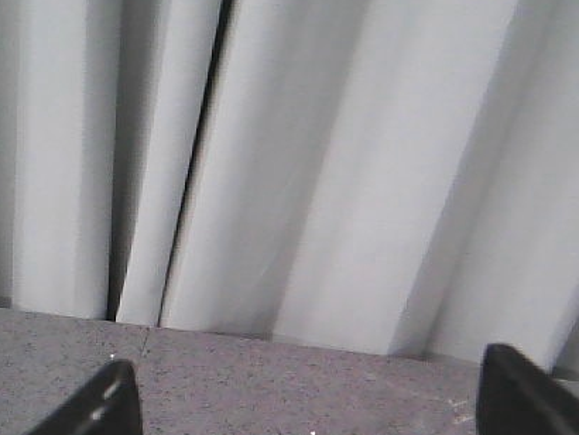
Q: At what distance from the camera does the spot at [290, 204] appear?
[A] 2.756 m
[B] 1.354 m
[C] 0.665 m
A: C
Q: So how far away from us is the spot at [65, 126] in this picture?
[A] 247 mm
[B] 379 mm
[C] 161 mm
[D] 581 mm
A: D
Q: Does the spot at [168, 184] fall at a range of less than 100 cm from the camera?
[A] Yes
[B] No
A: A
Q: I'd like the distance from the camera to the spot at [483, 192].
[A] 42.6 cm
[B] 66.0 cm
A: B
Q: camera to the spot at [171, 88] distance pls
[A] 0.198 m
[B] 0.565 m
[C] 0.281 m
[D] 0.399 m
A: B
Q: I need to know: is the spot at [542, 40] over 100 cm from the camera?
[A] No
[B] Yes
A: A
